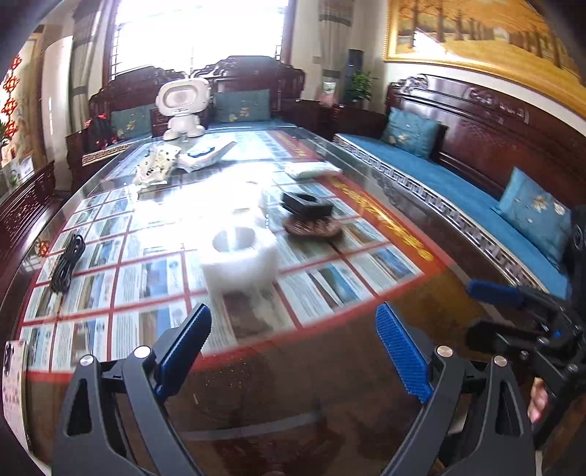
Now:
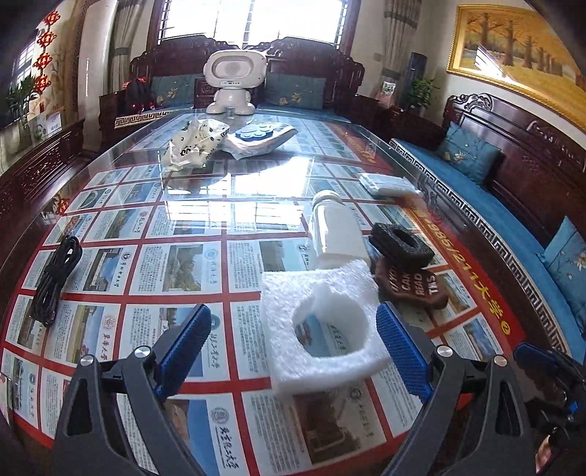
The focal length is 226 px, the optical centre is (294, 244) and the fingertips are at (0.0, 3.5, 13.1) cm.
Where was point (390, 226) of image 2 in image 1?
[296, 193]
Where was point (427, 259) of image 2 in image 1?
[327, 209]
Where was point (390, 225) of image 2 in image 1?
[297, 192]
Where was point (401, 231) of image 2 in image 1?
[307, 195]
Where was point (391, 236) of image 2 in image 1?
[293, 197]
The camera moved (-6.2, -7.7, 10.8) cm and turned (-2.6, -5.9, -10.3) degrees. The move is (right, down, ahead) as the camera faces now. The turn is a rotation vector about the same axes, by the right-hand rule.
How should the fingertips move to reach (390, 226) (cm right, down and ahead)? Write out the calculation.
In image 1: (296, 193)
Lens distortion: too large to triangulate
Depth by eye ≈ 27.3 cm
Right of the camera ≈ 12.4 cm
Down from the camera ≈ -2.3 cm
From the fingertips = (right, down, depth) - fingertips = (12.4, -2.3, 27.3) - (0.0, 3.5, 13.1) = (12.4, -5.8, 14.2) cm
Is that point where the fingertips would close? no
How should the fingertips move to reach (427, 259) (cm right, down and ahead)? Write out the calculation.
In image 1: (327, 209)
Lens distortion: too large to triangulate
Depth by eye ≈ 24.2 cm
Right of the camera ≈ 16.3 cm
Down from the camera ≈ 1.8 cm
From the fingertips = (right, down, depth) - fingertips = (16.3, 1.8, 24.2) - (0.0, 3.5, 13.1) = (16.3, -1.7, 11.1) cm
Is that point where the fingertips would close? no
